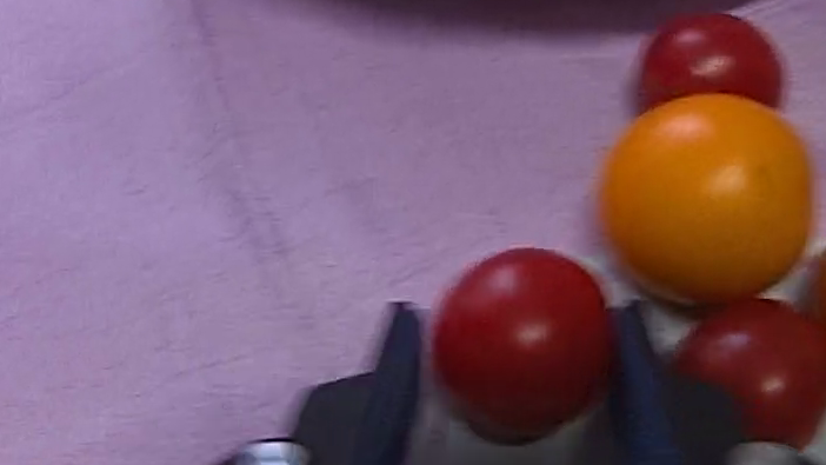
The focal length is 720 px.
[request] Sliding the camera sideways to centre the tomatoe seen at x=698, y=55, which way should it move, left or right?
[reply] Right.
[request] Viewing this photo on a small screen that starts at the top and scrolls down, which of the orange seen at x=704, y=193 or the tomatoe comes into view last?
[reply] The orange.
[request] Cropping slivers off the image's upper edge, which object is lost sooner, the red tomato seen at x=521, y=331 or the tomatoe?
[reply] The tomatoe.
[request] To slide the red tomato seen at x=521, y=331 toward the tomatoe, which way should I push it, right or left, from the camera's view?
[reply] Right.
[request] Listing them left to right as the camera sees them, which should I name first, the orange seen at x=704, y=193 or the red tomato seen at x=521, y=331?
[reply] The red tomato.
